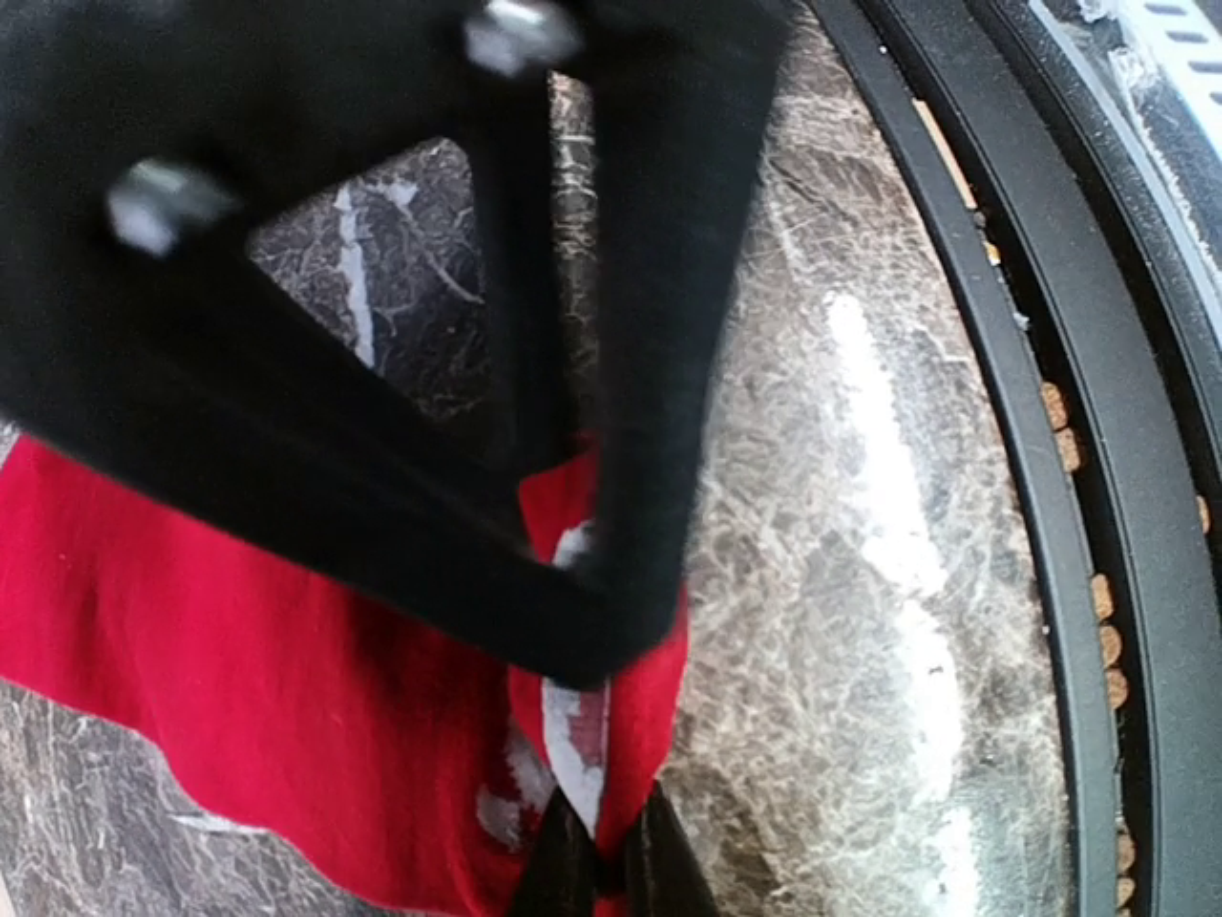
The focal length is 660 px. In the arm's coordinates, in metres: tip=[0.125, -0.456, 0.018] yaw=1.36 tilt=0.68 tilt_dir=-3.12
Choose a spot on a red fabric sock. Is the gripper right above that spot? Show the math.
Red fabric sock: at (316, 717)
Going straight down, the gripper lands at: (618, 789)
Offset right in the image: about -0.051 m
Offset up in the image: about 0.010 m
Image right, in the arm's axes = (cos(yaw), sin(yaw)) = (cos(1.36), sin(1.36)) = (0.209, 0.978)
Image up, in the arm's axes = (-sin(yaw), cos(yaw)) = (-0.978, 0.209)
Move = offset right * image right + offset up * image up = -0.051 * (0.209, 0.978) + 0.010 * (-0.978, 0.209) = (-0.020, -0.048) m
Goal = tip + move = (0.125, -0.456) + (-0.020, -0.048) = (0.105, -0.504) m
Distance to move = sqrt((-0.020)^2 + (-0.048)^2) = 0.052 m
Lined up (within 0.02 m)? 0.052 >= 0.02, so no
